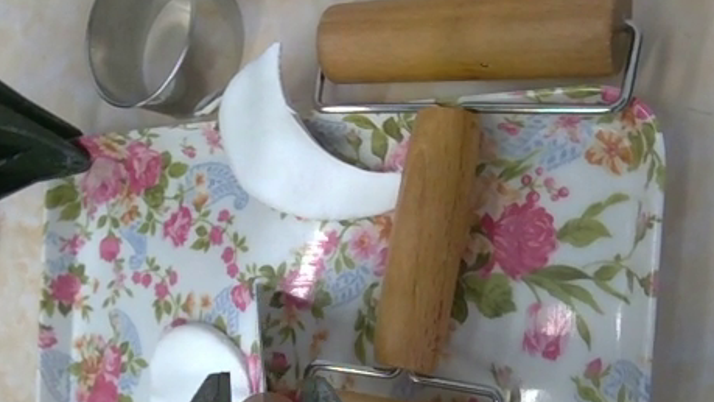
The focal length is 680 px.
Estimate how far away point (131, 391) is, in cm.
34.6
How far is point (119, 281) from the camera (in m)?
0.354
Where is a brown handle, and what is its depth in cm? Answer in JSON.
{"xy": [537, 30], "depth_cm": 20.9}
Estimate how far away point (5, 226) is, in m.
0.415
